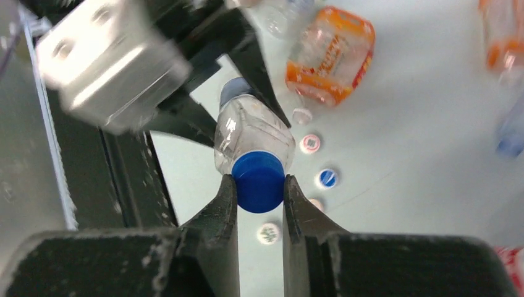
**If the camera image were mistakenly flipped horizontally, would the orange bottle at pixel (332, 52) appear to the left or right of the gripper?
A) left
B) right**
A

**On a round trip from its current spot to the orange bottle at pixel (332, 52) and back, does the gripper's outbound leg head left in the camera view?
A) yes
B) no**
B

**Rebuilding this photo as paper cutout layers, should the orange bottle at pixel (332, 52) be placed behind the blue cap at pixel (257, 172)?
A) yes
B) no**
A

